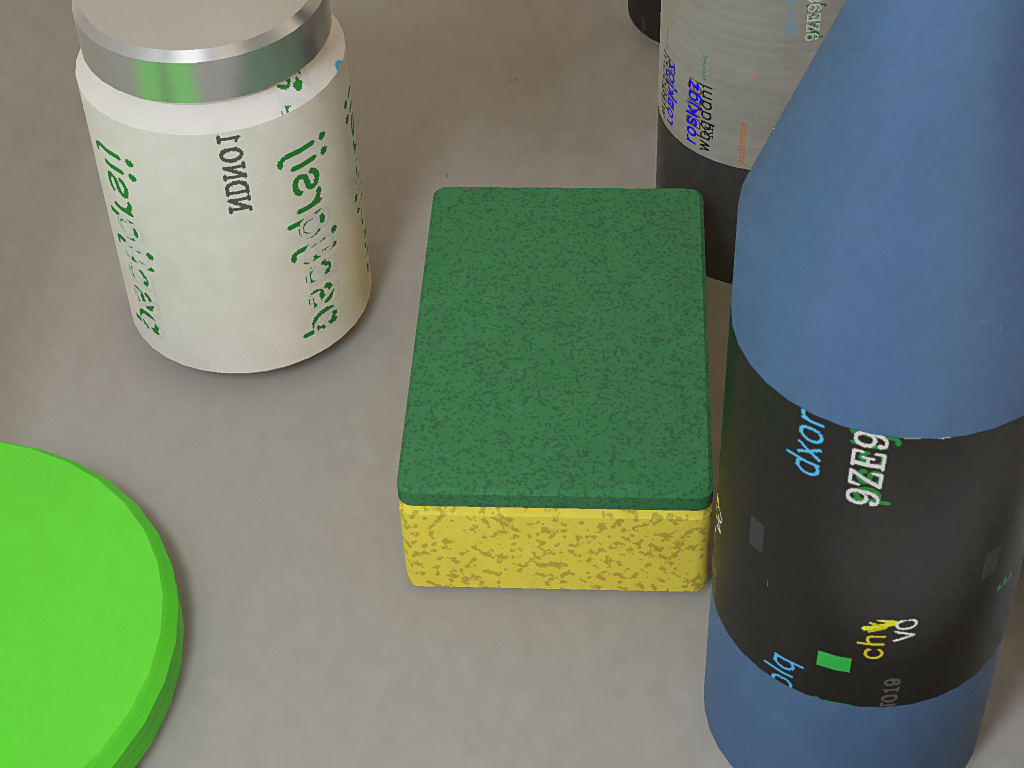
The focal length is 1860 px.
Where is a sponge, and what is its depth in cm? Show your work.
Position in the image: (560, 393)
Edges: (409, 384), (709, 390)
Size in the image = sqrt((709 - 409)**2 + (390 - 384)**2) = 300 px
Actual size ~ 7.0 cm
Depth = focal length * actual size / size in the image = 1860 * 7.0 / 300 = 43.4 cm
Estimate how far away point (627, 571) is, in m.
0.426
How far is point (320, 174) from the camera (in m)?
0.451
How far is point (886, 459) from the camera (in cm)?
31.1
